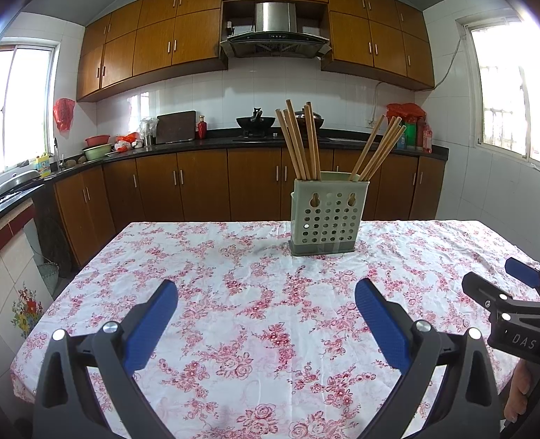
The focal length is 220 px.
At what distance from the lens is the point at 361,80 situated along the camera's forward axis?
1686mm

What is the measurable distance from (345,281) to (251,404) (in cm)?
23.2

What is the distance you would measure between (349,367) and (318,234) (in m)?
0.237

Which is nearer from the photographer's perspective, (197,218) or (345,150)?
(345,150)

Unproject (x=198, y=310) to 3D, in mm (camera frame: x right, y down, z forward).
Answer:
(-97, 123, 260)

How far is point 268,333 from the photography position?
0.233 metres

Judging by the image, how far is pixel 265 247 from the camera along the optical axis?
41.8cm

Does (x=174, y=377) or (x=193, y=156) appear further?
(x=193, y=156)

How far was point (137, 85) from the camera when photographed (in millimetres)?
1572

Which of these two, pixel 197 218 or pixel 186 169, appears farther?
pixel 197 218

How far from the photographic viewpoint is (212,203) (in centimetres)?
157.0

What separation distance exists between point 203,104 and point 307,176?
1.903 meters

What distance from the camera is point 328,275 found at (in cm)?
33.4

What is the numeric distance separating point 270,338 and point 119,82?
7.293ft

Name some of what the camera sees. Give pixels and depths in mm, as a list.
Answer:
- pale green perforated utensil holder (327,217): 367 mm

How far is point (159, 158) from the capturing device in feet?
4.646

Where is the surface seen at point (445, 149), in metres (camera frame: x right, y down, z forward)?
(1.617, -0.648, 1.411)

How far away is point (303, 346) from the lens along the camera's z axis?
0.702ft
